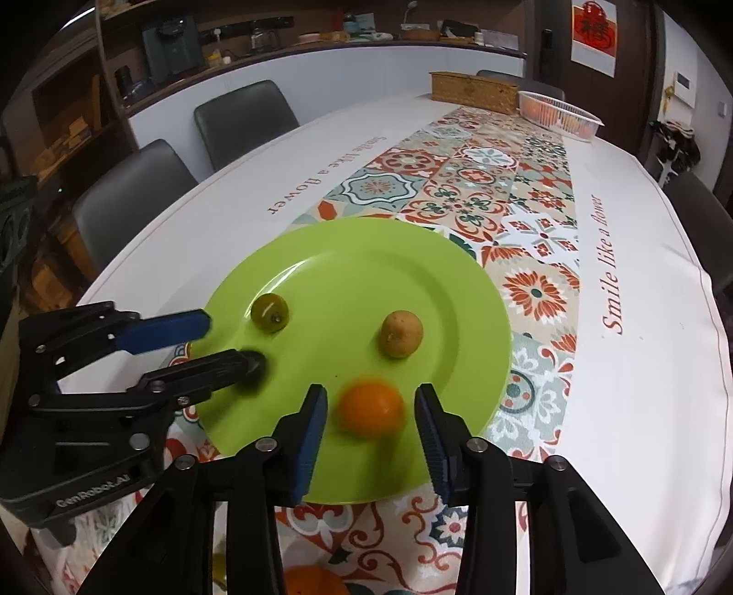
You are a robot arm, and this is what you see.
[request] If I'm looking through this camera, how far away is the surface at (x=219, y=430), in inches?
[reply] Around 5.5 inches
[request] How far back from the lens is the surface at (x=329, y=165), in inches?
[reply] Around 14.8 inches
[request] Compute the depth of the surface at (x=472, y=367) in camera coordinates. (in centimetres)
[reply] Around 15.7 centimetres
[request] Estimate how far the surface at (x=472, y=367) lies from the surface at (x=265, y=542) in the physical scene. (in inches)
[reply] Around 5.6 inches
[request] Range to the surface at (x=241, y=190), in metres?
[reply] Around 0.363 metres
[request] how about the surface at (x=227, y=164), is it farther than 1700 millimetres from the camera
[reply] No
